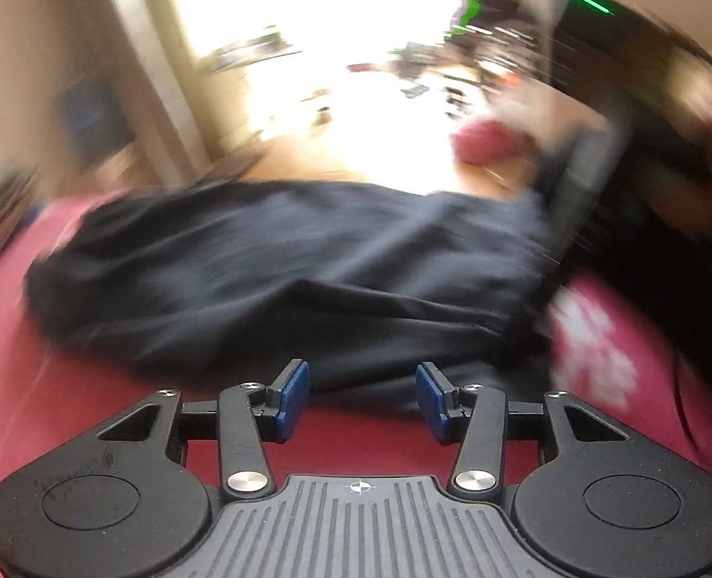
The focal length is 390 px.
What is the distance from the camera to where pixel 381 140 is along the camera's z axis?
1.633m

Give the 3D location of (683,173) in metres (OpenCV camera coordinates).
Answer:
(0.133, -0.045, 0.107)

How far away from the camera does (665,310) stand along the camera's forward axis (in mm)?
193

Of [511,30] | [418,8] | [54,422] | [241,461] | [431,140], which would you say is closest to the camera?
[241,461]

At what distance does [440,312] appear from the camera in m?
0.212

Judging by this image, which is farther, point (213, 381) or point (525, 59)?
point (525, 59)

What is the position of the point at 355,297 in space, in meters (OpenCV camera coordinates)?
(0.000, 0.005, 0.211)

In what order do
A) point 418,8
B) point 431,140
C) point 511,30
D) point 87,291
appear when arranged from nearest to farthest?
point 87,291
point 511,30
point 431,140
point 418,8

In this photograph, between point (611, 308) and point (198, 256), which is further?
point (198, 256)

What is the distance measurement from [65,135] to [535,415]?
184.4cm

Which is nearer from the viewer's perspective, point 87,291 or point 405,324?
point 405,324

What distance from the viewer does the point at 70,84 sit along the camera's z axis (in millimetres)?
1071

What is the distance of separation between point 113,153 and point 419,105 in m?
1.545

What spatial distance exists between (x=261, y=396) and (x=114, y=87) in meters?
1.742

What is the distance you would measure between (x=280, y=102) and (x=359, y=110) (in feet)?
1.593

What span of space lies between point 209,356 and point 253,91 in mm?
2077

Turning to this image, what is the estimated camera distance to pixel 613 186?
0.117 meters

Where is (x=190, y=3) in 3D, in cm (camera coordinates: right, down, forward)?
(-80.3, -135.4, 132.2)

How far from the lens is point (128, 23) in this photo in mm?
1058

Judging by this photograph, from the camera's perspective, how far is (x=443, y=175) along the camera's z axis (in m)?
1.340

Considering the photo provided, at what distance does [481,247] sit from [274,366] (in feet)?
0.571

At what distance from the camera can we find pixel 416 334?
19.9 centimetres

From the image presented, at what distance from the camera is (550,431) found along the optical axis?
2.89 inches
